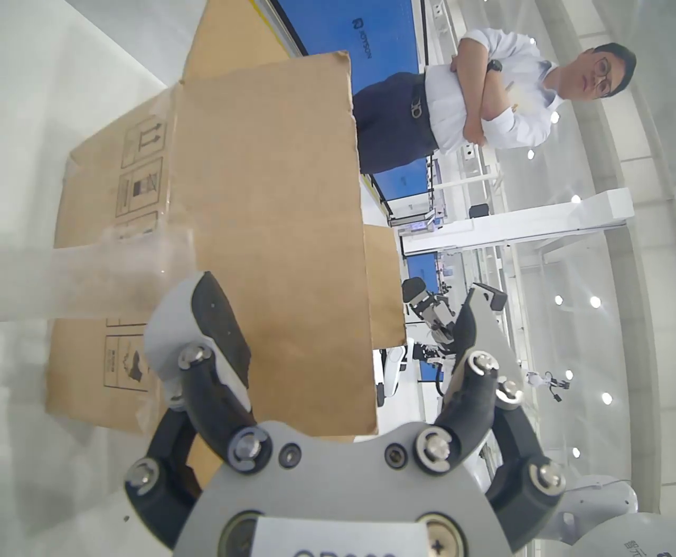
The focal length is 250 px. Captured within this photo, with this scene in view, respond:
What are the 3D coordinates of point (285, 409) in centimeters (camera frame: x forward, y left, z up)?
(12.8, 3.0, -6.7)

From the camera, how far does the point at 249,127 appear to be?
15.0 centimetres

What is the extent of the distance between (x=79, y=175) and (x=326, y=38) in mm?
2656

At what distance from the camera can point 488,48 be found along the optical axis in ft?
2.730

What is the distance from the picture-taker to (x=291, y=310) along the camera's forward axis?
0.431ft

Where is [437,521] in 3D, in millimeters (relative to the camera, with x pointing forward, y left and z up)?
(48, -19, -49)

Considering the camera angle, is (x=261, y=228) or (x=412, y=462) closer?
(x=412, y=462)

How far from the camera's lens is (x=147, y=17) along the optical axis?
0.893m

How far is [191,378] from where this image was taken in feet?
0.240

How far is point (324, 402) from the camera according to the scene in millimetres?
125

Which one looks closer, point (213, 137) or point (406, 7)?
point (213, 137)

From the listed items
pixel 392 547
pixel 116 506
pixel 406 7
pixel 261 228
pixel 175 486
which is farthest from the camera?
pixel 406 7

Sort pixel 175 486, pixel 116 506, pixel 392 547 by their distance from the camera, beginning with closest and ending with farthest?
pixel 392 547 → pixel 175 486 → pixel 116 506

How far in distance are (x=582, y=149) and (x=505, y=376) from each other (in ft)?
18.881

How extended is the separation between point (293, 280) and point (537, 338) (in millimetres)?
6739

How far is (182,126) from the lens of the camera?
16.3 centimetres

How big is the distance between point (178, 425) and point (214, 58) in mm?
257

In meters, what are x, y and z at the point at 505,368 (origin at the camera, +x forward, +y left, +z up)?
(0.082, -0.053, -0.030)

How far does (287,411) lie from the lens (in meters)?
0.128

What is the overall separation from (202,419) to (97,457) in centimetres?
27.6

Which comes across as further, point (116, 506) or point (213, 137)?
point (116, 506)

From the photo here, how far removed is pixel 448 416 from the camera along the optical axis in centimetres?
6.8

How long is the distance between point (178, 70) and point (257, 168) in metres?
1.390
